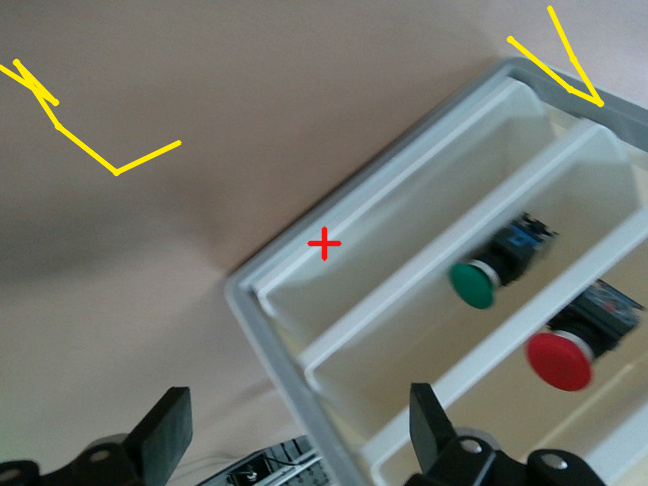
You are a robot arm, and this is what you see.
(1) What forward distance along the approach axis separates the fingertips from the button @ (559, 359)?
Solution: ~7.1 centimetres
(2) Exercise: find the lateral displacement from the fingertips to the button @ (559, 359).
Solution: 15.1 centimetres to the right
